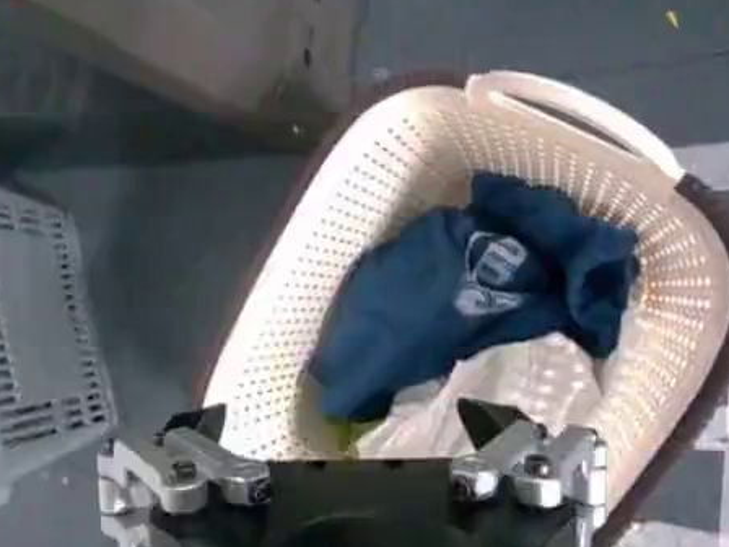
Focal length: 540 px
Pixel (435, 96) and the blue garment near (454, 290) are 15 centimetres apart.
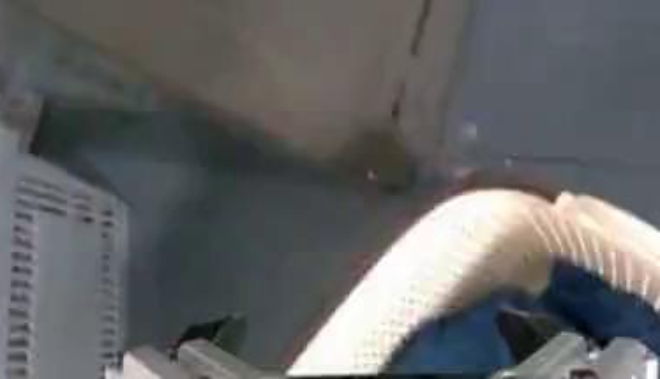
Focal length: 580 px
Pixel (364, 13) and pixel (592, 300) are 26 centimetres apart.
